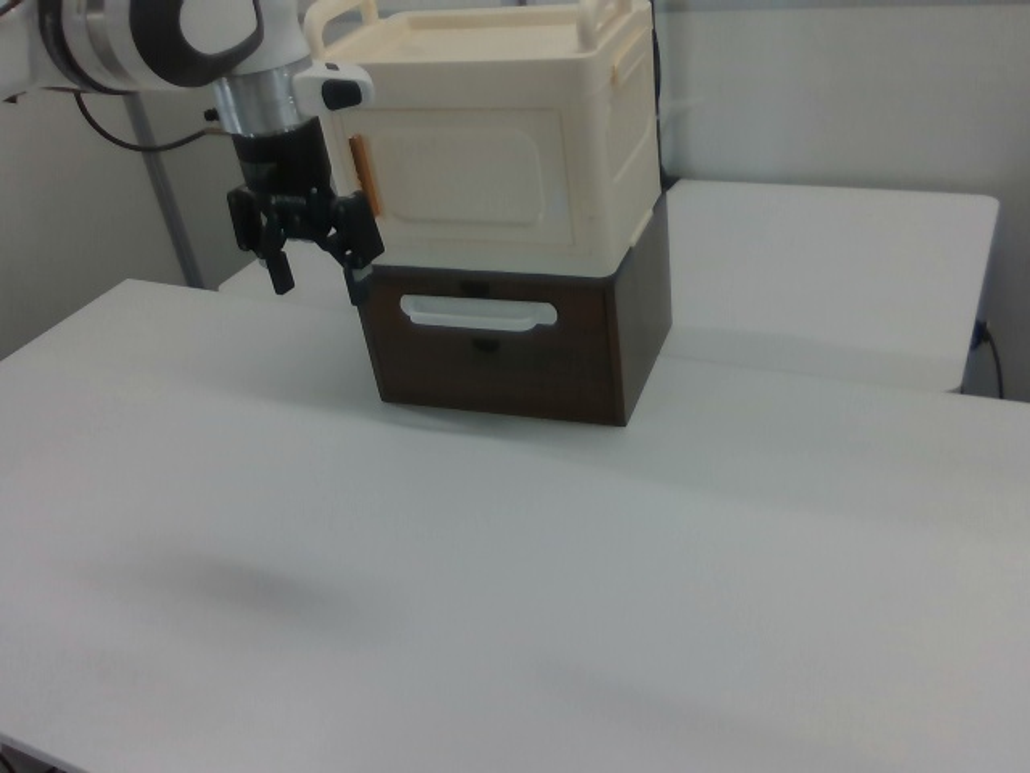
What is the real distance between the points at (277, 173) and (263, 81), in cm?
7.7
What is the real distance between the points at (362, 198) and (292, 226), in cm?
7.7
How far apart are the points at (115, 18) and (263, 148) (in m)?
0.162
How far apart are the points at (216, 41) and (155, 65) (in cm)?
4.7
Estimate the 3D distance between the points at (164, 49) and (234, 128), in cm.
12.4
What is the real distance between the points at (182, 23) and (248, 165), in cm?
16.2
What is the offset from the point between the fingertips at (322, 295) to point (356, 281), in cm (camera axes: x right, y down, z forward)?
3.9, -0.9, -4.2
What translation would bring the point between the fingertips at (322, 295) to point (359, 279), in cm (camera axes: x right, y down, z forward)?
4.2, -1.0, -4.5
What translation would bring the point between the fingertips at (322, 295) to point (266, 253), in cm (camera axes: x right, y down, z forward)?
-5.0, -3.8, -1.1
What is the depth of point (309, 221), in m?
0.857
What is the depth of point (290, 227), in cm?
87.9
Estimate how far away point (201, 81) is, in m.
0.719
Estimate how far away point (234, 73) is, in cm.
78.5
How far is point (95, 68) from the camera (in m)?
0.714
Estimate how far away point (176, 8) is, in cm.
67.4
